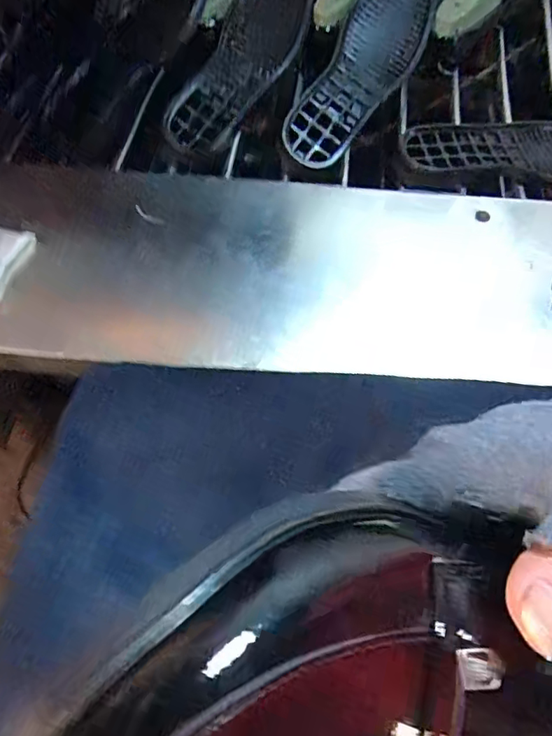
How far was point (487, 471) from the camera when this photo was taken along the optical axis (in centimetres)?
21.2

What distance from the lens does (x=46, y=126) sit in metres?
0.576

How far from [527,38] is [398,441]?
75.8 cm

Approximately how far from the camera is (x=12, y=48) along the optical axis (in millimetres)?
553

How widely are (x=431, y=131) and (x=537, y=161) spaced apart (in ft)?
0.406

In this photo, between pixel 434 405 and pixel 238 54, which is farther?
pixel 238 54

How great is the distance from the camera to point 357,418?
17.45 inches

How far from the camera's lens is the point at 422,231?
20.94 inches

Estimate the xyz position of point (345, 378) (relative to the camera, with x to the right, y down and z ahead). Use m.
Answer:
(0.057, 0.008, 0.436)

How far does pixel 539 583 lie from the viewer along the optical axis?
165mm

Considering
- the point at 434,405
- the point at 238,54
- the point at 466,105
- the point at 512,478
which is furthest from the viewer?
the point at 466,105

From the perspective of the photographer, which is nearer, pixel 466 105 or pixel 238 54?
pixel 238 54

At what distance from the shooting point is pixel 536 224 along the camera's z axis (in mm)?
514

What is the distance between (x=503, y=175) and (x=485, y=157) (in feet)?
0.093

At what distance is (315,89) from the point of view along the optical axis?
0.579 m

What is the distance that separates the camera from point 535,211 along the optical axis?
520mm

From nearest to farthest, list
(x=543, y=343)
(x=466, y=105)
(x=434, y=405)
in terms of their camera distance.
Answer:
(x=434, y=405)
(x=543, y=343)
(x=466, y=105)

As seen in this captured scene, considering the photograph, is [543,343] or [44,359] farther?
[543,343]

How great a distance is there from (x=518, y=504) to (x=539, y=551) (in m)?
0.034

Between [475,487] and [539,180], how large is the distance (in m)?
0.490

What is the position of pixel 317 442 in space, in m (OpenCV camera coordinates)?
(0.036, 0.064, 0.455)

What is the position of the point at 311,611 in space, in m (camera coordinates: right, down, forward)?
(0.012, 0.085, 0.187)

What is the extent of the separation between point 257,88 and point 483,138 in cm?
26.0
